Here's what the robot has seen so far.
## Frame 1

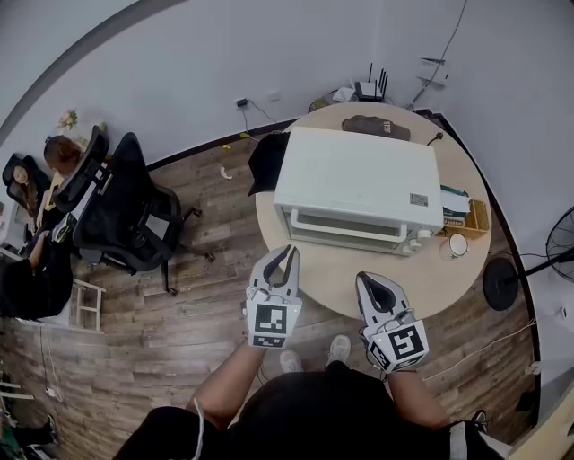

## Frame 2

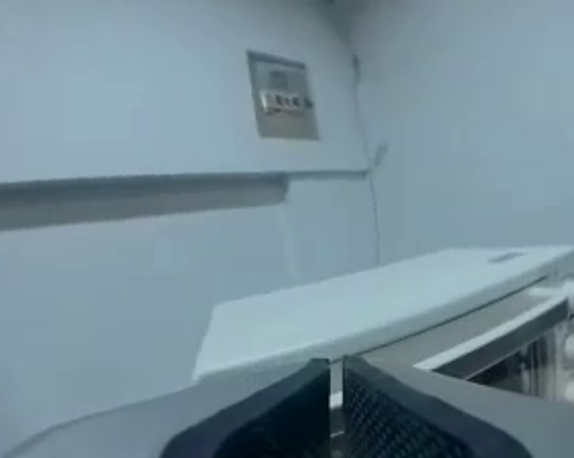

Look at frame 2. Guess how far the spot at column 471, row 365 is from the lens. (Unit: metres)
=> Looking through the camera, the spot at column 471, row 365 is about 0.17 metres away.
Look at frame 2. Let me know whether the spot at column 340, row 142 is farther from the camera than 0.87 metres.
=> Yes.
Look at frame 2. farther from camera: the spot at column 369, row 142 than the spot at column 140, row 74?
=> Yes.
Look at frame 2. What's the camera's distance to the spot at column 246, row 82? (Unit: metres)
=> Measured from the camera, the spot at column 246, row 82 is 1.63 metres away.
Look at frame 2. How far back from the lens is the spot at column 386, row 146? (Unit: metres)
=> The distance between the lens and the spot at column 386, row 146 is 1.94 metres.
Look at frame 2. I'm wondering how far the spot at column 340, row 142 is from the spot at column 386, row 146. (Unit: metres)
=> Straight-line distance, the spot at column 386, row 146 to the spot at column 340, row 142: 0.32 metres.
